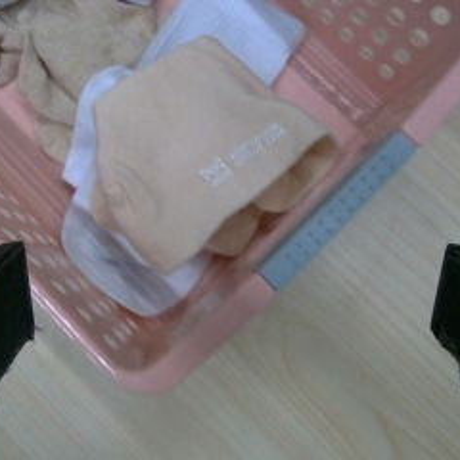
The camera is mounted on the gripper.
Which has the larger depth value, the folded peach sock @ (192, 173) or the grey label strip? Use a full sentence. Ranking the folded peach sock @ (192, 173) and the grey label strip by depth, the farther comes out as the folded peach sock.
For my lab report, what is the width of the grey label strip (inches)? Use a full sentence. The physical width of the grey label strip comes out to 0.5 inches.
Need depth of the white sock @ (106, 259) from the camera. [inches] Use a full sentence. The camera depth at the white sock @ (106, 259) is 8.8 inches.
